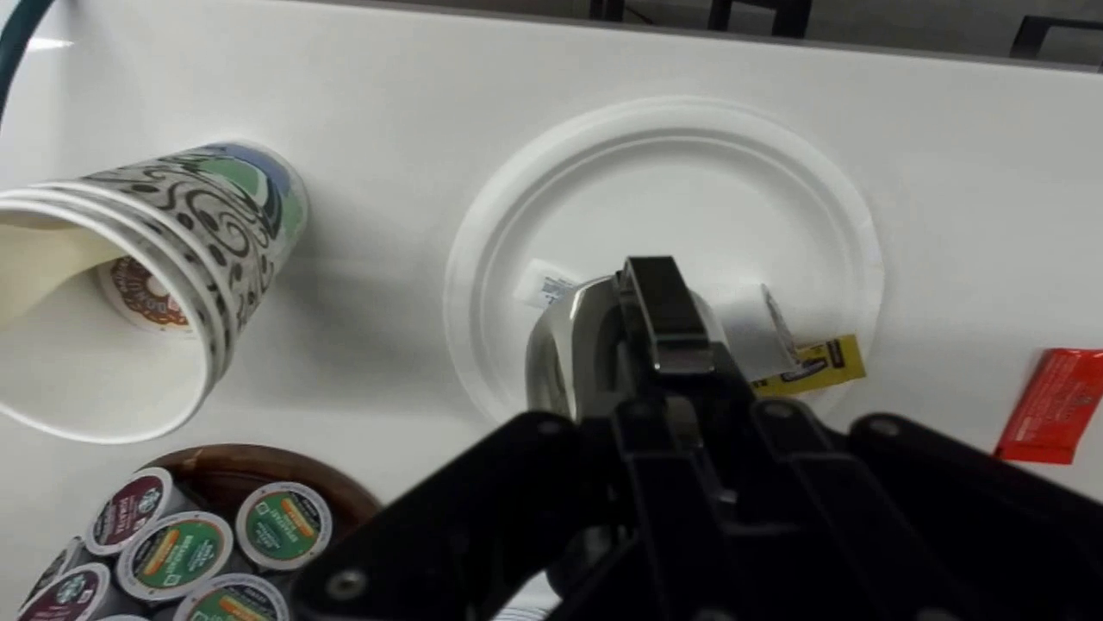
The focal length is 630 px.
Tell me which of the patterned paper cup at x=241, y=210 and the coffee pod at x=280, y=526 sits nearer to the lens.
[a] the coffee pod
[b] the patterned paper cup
b
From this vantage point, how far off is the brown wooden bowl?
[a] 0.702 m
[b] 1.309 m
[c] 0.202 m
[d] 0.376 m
d
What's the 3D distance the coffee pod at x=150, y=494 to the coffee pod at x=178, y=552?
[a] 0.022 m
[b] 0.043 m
b
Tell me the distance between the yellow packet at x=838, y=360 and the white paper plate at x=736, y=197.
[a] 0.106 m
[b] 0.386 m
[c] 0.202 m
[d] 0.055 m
a
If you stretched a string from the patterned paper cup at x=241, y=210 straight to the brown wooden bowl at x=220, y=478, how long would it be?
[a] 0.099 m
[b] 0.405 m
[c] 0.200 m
c
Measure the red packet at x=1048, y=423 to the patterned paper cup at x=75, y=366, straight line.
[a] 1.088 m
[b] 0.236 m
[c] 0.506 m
c
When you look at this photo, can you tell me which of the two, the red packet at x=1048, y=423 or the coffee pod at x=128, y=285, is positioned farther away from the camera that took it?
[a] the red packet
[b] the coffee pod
a
